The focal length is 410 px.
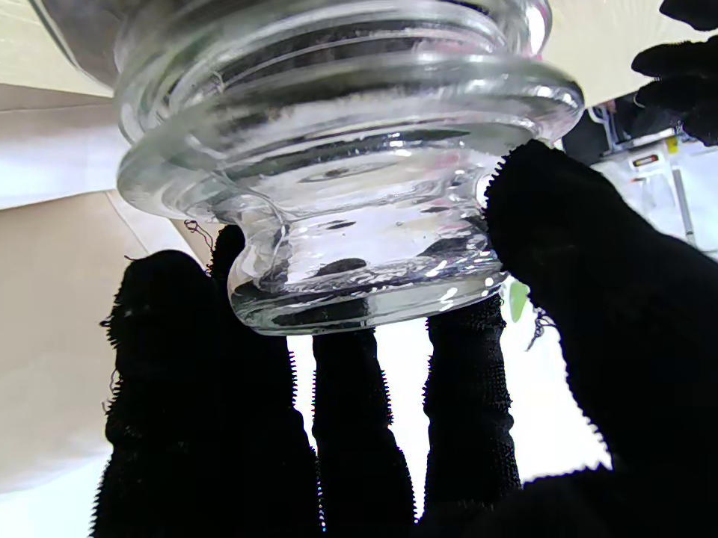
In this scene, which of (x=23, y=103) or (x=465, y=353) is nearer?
(x=465, y=353)

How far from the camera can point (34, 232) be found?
33.1 centimetres

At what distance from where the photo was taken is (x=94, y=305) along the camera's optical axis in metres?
0.34

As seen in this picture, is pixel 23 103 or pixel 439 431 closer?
pixel 439 431

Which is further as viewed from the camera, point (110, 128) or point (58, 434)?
point (110, 128)

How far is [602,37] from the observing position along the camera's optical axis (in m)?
0.45

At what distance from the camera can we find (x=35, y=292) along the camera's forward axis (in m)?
0.32

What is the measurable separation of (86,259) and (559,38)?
1.665 feet

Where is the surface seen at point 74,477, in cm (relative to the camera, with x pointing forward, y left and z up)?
(31.0, 21.9, -16.1)

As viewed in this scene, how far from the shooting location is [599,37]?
0.45 metres

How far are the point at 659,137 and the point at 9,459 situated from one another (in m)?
3.13

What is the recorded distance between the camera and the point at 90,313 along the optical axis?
1.118 feet

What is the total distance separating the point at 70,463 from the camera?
31.1cm

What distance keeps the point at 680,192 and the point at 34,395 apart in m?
3.20

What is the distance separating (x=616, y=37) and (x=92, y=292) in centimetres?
59.8

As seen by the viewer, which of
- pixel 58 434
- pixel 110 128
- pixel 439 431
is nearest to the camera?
pixel 439 431

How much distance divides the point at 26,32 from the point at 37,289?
19.2cm

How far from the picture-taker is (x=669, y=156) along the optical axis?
247.2 centimetres

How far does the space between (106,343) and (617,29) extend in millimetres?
596

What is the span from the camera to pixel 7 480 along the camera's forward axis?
289 millimetres

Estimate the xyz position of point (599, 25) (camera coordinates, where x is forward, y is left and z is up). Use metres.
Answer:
(0.416, -0.246, 0.250)

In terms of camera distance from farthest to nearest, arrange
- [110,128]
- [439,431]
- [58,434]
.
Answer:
[110,128], [58,434], [439,431]

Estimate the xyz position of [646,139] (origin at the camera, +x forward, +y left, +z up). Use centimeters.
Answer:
(249.2, -175.8, 79.3)
